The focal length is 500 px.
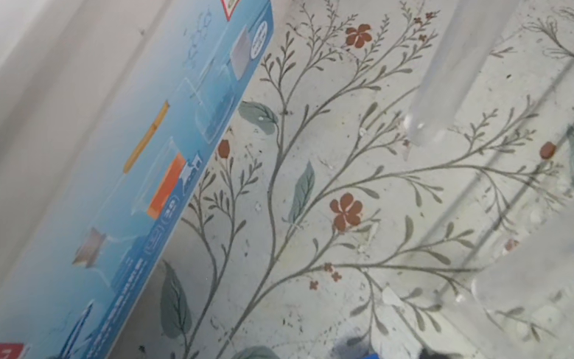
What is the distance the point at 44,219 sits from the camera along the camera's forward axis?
13.2cm

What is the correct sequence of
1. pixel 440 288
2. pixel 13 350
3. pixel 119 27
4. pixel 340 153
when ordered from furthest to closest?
1. pixel 340 153
2. pixel 440 288
3. pixel 13 350
4. pixel 119 27

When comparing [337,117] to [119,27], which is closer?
[119,27]

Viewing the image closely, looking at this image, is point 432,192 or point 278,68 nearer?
point 432,192

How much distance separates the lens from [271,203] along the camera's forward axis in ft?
0.810

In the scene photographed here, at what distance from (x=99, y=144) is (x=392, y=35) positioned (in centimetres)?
17.6

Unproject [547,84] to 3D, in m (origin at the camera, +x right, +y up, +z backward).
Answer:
(0.124, 0.044, -0.247)

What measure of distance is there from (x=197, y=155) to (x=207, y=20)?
0.216 ft

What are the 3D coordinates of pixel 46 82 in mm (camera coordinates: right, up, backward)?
(-54, 20, -106)

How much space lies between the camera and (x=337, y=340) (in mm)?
228

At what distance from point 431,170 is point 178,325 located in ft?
0.443

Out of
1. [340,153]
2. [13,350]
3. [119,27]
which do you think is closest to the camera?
[119,27]

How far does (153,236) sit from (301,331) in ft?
0.247

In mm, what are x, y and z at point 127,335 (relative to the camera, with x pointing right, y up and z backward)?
(-75, -66, -238)

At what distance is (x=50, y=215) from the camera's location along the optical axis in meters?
0.133

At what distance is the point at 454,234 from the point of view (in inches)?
9.21

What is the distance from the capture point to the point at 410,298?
9.01 inches

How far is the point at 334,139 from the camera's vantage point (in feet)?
0.825

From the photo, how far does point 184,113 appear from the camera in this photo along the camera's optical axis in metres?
0.188

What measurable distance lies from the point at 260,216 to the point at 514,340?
0.115 m

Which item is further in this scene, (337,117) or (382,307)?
(337,117)

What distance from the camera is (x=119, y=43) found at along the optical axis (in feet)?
0.415

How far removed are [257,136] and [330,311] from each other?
0.085 metres
